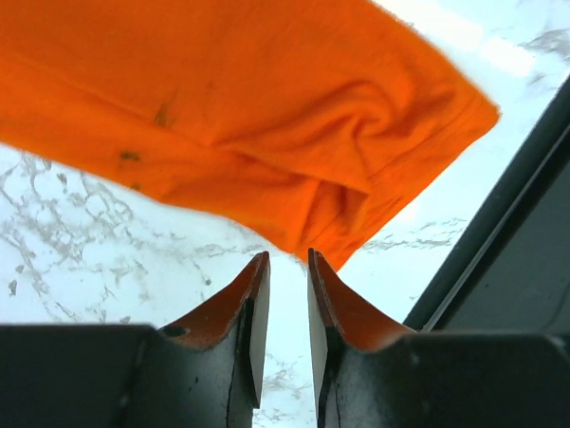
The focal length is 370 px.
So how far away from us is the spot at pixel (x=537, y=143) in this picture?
~24.7cm.

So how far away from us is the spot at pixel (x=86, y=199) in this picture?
~26.9cm.

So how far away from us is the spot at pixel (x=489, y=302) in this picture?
~29.6cm.

